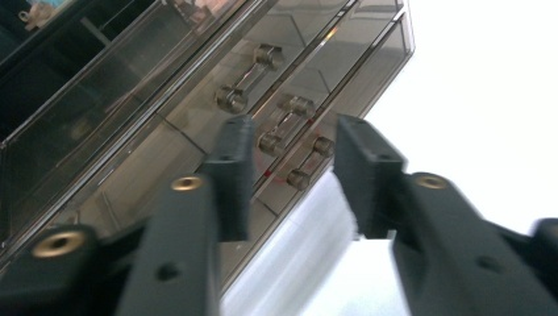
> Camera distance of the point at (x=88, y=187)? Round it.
0.10 meters.
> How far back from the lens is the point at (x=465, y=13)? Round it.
0.20 meters.
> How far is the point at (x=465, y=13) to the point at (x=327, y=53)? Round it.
0.13 meters.
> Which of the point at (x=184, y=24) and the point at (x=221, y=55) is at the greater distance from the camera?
The point at (x=184, y=24).
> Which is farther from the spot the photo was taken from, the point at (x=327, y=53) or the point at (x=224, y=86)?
The point at (x=327, y=53).
